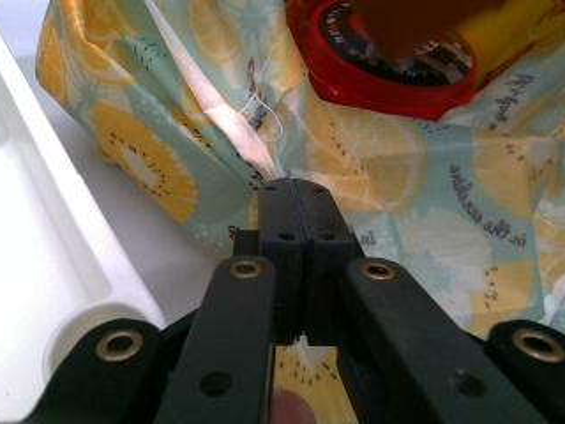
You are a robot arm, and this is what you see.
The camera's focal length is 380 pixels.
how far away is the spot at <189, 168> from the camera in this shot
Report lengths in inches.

approximately 4.6 inches

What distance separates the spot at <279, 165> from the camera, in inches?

approximately 4.4 inches

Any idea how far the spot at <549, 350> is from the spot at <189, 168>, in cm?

approximately 9.6 centimeters

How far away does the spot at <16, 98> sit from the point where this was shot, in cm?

approximately 8.8 centimeters

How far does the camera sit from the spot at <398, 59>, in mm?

approximately 133 millimeters

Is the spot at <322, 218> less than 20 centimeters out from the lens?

yes

